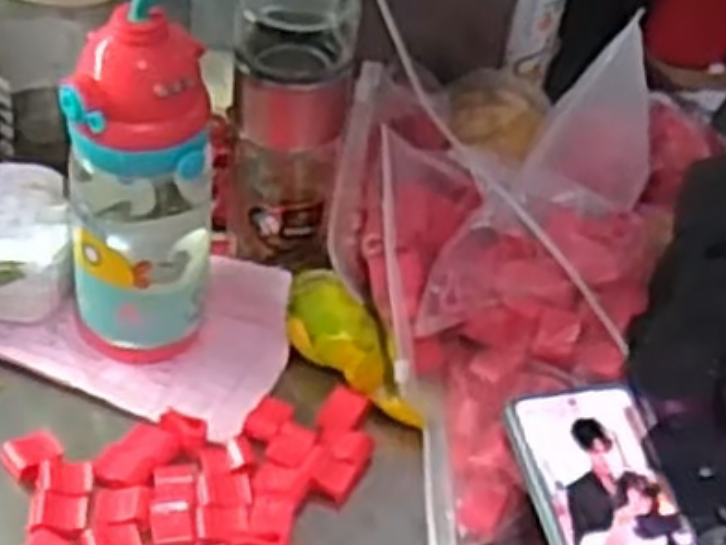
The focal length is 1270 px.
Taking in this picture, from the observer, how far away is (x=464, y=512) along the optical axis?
647mm

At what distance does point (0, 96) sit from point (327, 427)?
0.896ft

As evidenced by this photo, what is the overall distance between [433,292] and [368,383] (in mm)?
64

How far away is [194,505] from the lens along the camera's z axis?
64.0 centimetres

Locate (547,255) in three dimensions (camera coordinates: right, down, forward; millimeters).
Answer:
(102, -9, 711)

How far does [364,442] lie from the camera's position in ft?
2.25

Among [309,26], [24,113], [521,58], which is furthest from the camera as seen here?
[521,58]

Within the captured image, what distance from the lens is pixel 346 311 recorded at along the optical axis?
71.7 cm

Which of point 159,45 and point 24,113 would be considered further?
point 24,113

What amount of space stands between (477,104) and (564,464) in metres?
0.25

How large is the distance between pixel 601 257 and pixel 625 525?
0.16m

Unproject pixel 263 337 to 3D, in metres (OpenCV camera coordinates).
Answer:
(-0.058, 0.038, 0.740)

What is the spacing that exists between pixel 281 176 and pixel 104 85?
0.14 m

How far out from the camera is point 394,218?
69.3 centimetres

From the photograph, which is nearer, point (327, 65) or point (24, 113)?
point (327, 65)

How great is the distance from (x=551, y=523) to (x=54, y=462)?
0.829 feet

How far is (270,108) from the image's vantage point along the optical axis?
679mm

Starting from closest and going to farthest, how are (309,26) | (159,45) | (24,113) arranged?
(159,45) → (309,26) → (24,113)

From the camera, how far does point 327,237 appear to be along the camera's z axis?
0.74 metres

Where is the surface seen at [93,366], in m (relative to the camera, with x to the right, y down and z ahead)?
(-0.153, 0.053, 0.716)

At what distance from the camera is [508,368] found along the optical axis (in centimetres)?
68.6

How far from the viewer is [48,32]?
2.409ft

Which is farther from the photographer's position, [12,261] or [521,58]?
[521,58]
